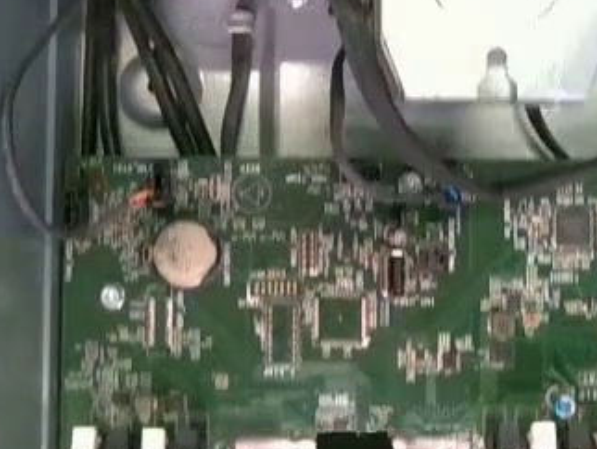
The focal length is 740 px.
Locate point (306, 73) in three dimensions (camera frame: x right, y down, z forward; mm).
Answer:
(3, -51, 246)

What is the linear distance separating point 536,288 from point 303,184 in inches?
3.19

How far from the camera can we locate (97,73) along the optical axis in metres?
0.247

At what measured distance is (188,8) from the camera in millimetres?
250

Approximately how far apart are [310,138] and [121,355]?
9.3 centimetres

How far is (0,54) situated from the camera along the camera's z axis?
0.193 metres

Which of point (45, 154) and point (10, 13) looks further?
point (45, 154)

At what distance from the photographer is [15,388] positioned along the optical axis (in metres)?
0.213

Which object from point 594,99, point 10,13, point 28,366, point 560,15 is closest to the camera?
point 560,15

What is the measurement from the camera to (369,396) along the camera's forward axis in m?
0.237

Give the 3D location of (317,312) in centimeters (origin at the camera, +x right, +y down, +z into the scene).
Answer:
(0.6, 2.7, 23.6)

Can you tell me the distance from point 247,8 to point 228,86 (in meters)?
0.027

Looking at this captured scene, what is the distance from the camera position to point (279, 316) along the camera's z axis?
236 millimetres

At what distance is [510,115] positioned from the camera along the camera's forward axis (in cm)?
24.5

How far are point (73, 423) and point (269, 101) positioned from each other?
0.398 feet

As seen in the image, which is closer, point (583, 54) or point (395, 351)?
point (583, 54)

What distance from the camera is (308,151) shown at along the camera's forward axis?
0.809ft

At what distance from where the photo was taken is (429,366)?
236 mm

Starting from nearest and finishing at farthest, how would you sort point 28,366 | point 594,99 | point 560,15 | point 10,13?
point 560,15
point 10,13
point 28,366
point 594,99

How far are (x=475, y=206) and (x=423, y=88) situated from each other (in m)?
0.090

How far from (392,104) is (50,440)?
152 millimetres

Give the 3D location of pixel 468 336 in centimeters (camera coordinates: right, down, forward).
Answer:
(5.4, 3.5, 23.5)
